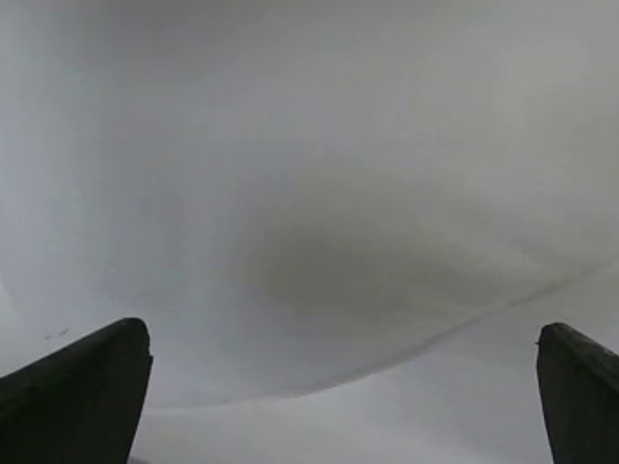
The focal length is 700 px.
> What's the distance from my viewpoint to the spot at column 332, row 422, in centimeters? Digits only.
28.0
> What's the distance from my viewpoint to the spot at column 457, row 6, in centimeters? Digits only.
23.6
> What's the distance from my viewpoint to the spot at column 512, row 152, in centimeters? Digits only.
23.9
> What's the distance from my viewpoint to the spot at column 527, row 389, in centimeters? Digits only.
25.4
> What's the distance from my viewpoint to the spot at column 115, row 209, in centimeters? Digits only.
29.1
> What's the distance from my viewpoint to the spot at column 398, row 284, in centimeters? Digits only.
26.1
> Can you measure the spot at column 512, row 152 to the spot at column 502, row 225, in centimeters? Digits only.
2.6
